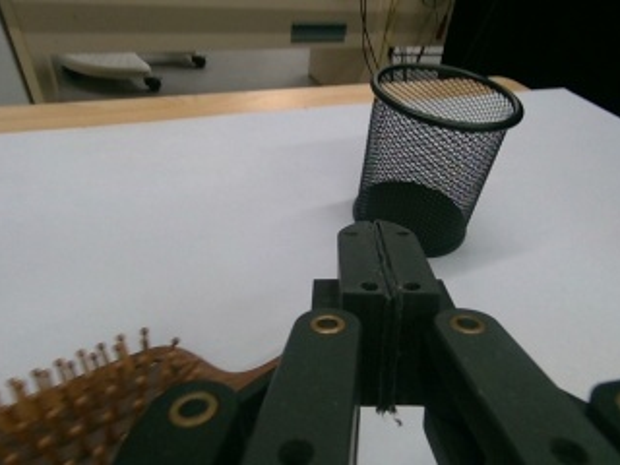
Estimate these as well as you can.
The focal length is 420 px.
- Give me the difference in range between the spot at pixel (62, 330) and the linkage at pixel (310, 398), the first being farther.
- ~15.7 cm
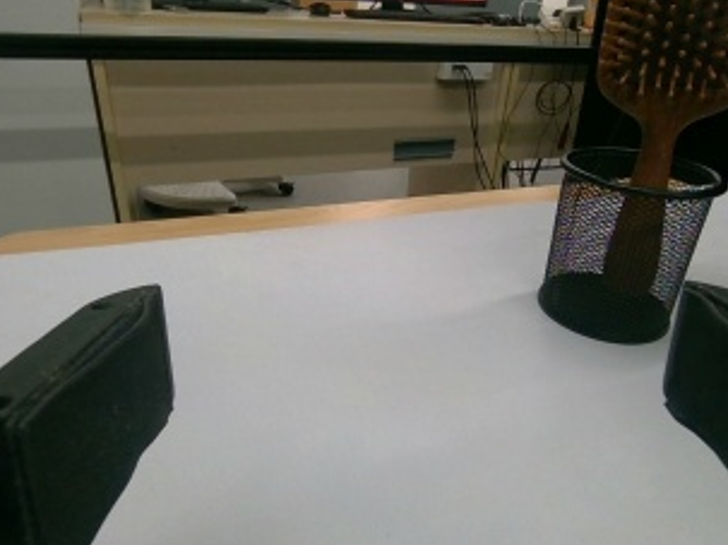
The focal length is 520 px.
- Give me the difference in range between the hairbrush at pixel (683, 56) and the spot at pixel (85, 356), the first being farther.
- ~21.9 cm
